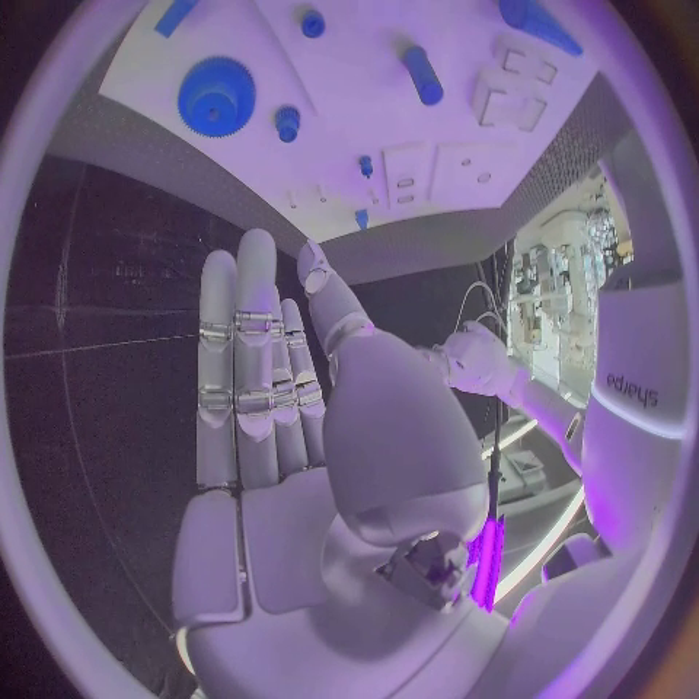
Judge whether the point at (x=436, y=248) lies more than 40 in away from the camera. No
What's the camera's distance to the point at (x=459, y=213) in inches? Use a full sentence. The point at (x=459, y=213) lies at roughly 12.1 in from the camera.
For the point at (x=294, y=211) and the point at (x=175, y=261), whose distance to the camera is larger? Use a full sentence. Comparing the point at (x=175, y=261) and the point at (x=294, y=211), the more distant object is the point at (x=175, y=261).
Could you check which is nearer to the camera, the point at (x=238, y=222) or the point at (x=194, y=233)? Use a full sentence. Of the point at (x=238, y=222) and the point at (x=194, y=233), nearest the camera position is the point at (x=238, y=222).
